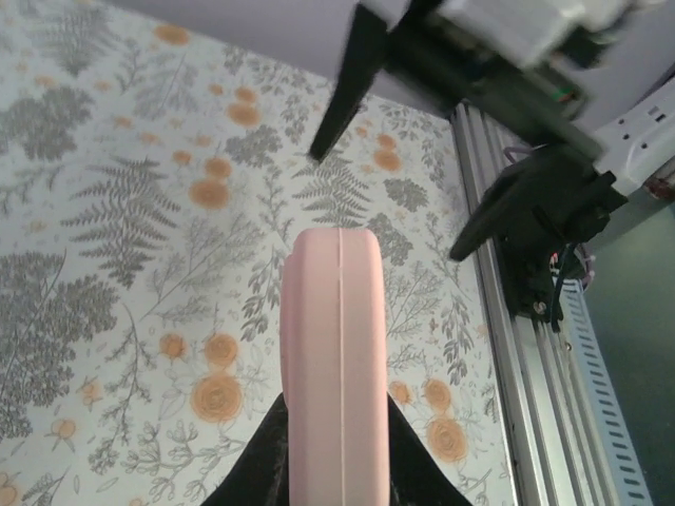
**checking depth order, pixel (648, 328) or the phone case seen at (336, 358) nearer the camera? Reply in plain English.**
Between pixel (648, 328) and the phone case seen at (336, 358), the one closer to the camera is the phone case seen at (336, 358).

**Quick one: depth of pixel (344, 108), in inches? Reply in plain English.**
The depth of pixel (344, 108) is 9.1in.

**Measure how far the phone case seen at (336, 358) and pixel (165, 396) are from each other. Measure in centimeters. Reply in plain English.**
distance from the phone case seen at (336, 358) to pixel (165, 396) is roughly 32.7cm

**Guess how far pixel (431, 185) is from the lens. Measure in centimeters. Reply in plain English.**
Pixel (431, 185) appears at a camera distance of 61.8cm.

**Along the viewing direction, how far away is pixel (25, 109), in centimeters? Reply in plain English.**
The camera sees pixel (25, 109) at a depth of 45.6cm.

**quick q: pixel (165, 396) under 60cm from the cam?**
yes

